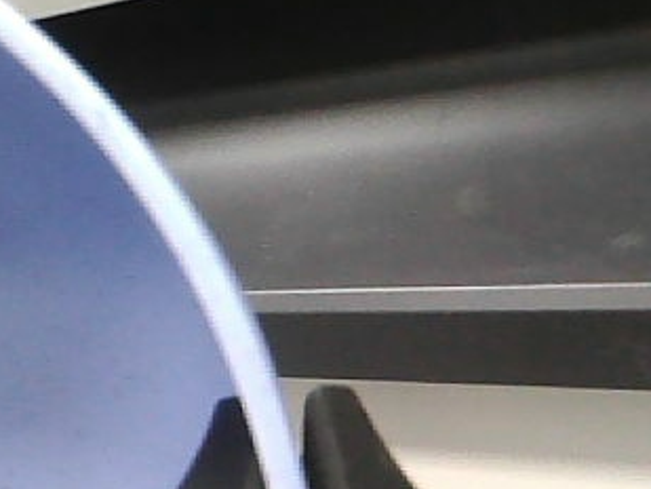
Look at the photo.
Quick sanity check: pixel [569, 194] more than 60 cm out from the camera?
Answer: no
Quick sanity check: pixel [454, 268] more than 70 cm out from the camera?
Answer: no
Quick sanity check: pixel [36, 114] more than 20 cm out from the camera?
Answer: no
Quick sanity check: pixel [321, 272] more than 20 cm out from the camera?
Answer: yes
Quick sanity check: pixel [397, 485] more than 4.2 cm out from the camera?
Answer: yes
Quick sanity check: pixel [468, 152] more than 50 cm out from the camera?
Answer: no
